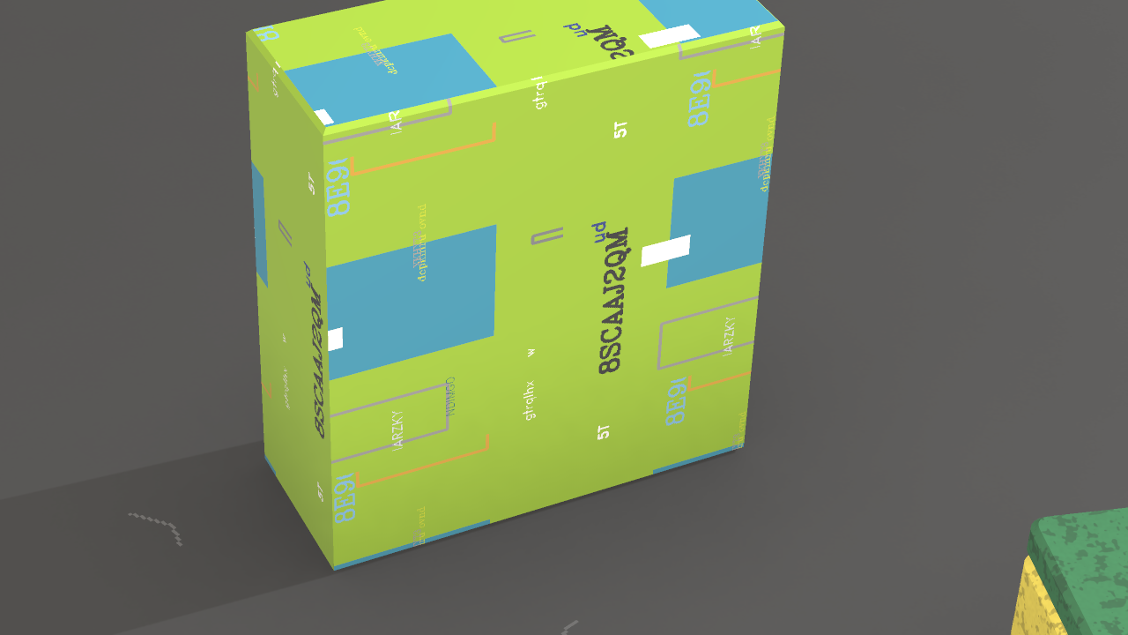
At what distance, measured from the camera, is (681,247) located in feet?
1.385

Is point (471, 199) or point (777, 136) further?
point (777, 136)

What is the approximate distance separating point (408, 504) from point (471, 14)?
0.265ft

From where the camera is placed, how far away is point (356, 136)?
0.380 meters

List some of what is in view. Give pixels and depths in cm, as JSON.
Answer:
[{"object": "box", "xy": [503, 252], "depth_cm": 40.6}]

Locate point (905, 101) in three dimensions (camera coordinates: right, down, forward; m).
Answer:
(0.071, -0.044, 0.547)

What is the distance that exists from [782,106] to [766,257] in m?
0.053

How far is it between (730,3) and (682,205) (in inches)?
1.29

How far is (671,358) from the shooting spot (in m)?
0.436

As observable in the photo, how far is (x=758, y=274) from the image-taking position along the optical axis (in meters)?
0.434

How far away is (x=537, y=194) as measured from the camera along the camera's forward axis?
40.2cm

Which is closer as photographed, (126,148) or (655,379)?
(655,379)

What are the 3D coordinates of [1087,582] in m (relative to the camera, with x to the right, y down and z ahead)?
(0.076, 0.038, 0.383)

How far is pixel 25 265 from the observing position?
0.492 meters

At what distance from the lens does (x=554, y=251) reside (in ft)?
1.346

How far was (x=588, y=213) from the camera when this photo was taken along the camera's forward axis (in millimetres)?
409

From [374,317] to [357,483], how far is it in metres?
0.032

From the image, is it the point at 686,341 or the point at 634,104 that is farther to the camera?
the point at 686,341
